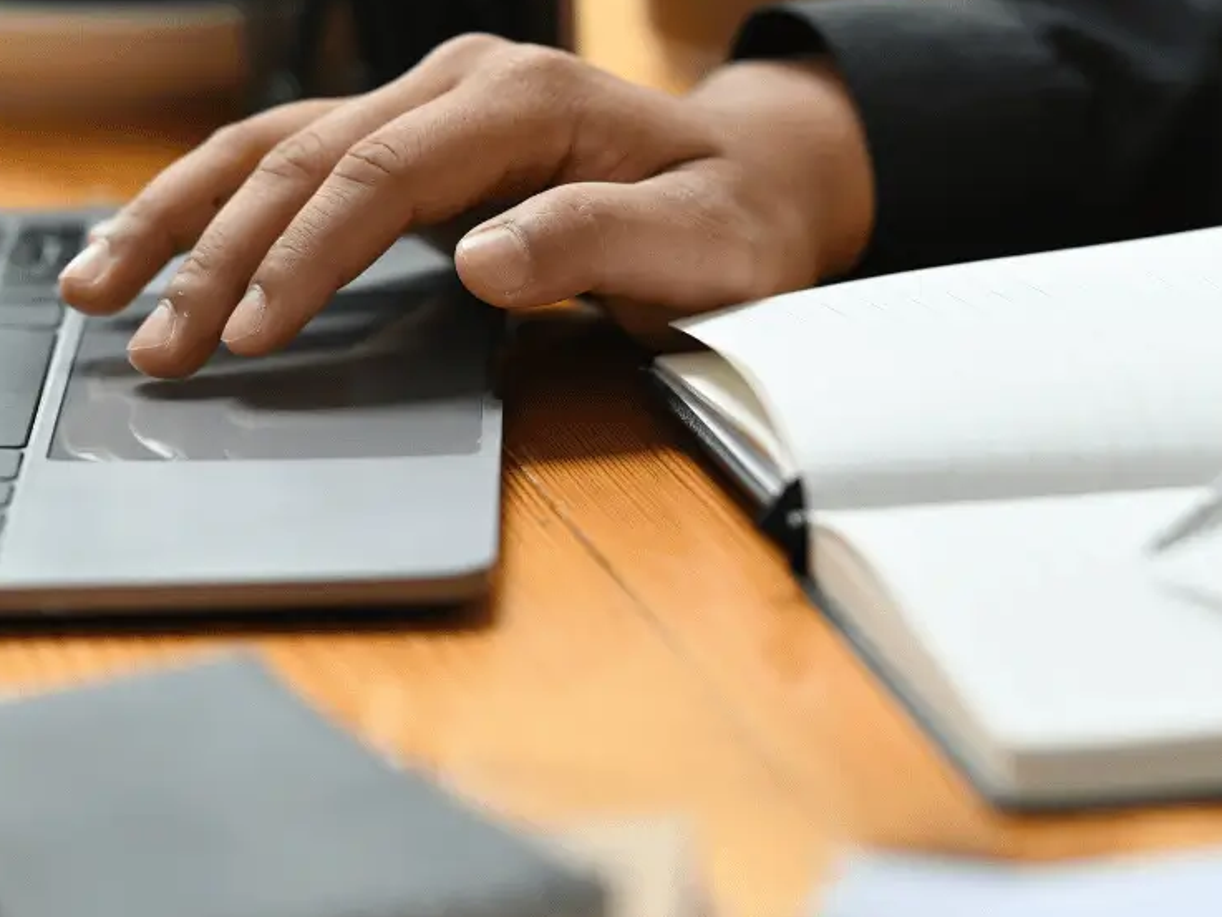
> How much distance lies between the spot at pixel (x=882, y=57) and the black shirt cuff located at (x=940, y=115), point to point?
1.9 centimetres
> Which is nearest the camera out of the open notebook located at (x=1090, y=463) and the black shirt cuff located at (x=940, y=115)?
the open notebook
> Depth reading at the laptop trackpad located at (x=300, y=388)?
70.6 centimetres
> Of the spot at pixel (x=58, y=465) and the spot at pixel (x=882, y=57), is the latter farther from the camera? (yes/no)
yes
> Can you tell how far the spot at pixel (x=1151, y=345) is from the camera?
67.4 centimetres
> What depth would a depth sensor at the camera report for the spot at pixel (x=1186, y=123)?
81.7 centimetres
